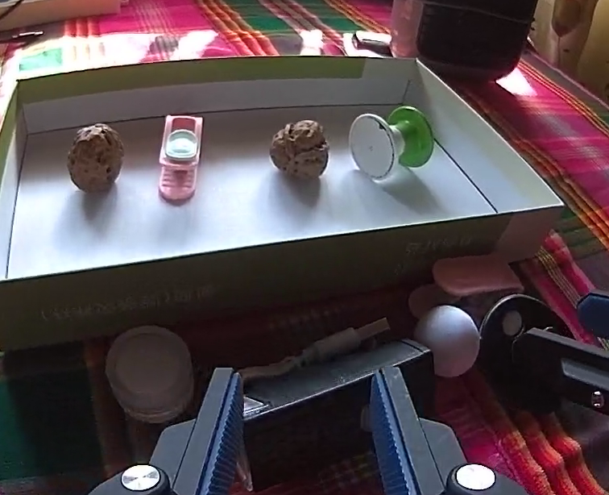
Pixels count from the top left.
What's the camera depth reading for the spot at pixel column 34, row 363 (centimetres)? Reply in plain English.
Around 15.2 cm.

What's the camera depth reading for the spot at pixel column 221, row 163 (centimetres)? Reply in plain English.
Around 24.3 cm.

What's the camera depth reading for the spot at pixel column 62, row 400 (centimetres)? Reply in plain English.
Around 14.5 cm.

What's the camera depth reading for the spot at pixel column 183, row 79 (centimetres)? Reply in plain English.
Around 25.5 cm.

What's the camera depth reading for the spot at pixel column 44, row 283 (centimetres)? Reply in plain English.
Around 13.5 cm.

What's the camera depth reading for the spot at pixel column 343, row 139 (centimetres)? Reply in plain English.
Around 27.6 cm.

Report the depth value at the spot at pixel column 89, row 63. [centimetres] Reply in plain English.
Depth: 30.9 cm.

